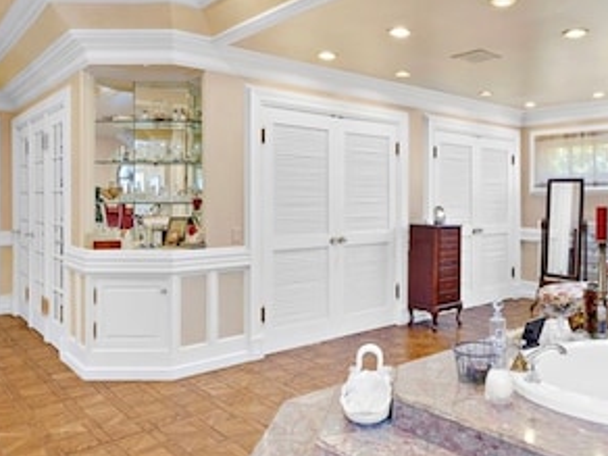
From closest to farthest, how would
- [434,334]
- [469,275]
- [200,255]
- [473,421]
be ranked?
[473,421], [200,255], [434,334], [469,275]

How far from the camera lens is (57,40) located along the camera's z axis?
4345 millimetres

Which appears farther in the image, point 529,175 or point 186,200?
point 529,175

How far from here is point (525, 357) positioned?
2.25m

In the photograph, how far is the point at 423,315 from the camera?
224 inches

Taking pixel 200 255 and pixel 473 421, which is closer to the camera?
pixel 473 421

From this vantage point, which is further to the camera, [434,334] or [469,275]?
[469,275]

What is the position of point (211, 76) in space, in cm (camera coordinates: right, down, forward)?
(-63, -114, 424)

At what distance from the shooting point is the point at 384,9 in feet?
10.3

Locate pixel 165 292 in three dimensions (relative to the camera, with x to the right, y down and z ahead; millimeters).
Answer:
(-918, 447, 4175)

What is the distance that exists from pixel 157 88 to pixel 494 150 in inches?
152

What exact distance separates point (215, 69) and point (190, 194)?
971 millimetres

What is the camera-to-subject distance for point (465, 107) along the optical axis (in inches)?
230

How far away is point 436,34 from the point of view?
356 centimetres

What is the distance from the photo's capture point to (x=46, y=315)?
17.9 feet

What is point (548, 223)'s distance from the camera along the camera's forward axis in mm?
6204

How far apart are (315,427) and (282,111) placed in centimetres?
271

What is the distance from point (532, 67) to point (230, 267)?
116 inches

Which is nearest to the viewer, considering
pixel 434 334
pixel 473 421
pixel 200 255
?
pixel 473 421

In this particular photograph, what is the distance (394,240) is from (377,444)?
136 inches

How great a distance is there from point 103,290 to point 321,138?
2.08m

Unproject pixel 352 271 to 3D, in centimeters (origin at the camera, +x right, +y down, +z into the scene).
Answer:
(51, 40, 517)

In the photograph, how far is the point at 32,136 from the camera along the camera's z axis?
5.74 metres
